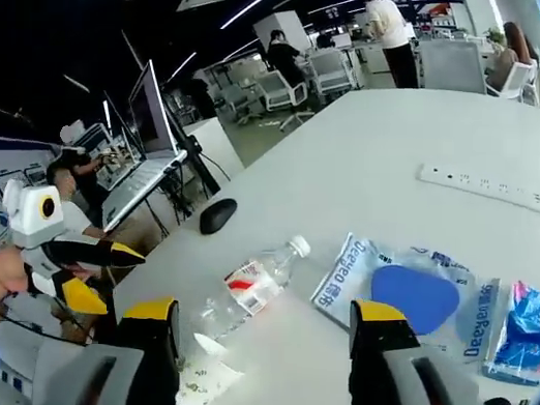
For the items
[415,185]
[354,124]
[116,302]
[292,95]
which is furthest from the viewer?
[292,95]

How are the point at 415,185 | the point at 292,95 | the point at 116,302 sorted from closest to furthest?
the point at 415,185, the point at 116,302, the point at 292,95

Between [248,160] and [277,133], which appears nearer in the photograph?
[248,160]

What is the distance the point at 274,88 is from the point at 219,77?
8.616ft

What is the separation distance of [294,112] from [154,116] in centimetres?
294.8

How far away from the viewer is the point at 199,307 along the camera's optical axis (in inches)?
11.72

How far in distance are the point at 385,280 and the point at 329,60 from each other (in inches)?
113.75

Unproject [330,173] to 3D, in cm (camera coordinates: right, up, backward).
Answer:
(12.6, 6.0, -43.8)

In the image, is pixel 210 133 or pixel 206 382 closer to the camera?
pixel 206 382

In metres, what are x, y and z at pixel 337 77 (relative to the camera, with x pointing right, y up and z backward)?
(0.891, 1.615, -2.388)

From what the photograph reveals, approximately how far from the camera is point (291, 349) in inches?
7.98

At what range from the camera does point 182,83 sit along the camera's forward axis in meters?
4.14

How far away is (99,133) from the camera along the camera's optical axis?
3.35 m

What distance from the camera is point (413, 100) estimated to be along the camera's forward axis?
572mm

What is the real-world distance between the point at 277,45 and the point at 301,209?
3351mm

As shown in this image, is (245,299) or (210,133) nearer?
(245,299)

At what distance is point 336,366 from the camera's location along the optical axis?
16.8 centimetres

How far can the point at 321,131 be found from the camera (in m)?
0.63

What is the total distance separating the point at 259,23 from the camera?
4110 millimetres

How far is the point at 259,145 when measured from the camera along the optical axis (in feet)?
9.78

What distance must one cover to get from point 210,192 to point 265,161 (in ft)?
0.74

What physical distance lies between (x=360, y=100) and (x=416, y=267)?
0.73m

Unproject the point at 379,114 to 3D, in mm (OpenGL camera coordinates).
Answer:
(340, 272, -576)
